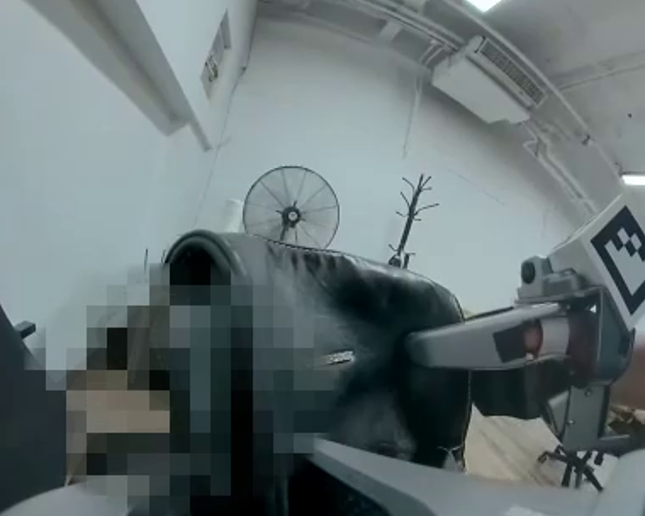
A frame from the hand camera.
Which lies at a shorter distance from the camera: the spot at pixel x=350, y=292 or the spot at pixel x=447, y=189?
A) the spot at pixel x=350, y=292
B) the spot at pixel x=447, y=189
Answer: A) the spot at pixel x=350, y=292
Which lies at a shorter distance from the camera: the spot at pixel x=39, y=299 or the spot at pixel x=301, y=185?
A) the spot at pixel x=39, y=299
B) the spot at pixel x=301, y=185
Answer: A) the spot at pixel x=39, y=299
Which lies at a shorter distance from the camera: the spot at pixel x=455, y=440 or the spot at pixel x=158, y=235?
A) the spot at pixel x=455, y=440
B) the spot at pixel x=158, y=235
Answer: A) the spot at pixel x=455, y=440
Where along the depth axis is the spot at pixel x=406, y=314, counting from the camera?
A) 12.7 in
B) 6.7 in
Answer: B) 6.7 in
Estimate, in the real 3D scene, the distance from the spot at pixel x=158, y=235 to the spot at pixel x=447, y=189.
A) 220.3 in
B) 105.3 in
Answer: B) 105.3 in
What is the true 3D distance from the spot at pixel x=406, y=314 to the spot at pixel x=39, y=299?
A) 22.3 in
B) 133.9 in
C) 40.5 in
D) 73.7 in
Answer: C) 40.5 in
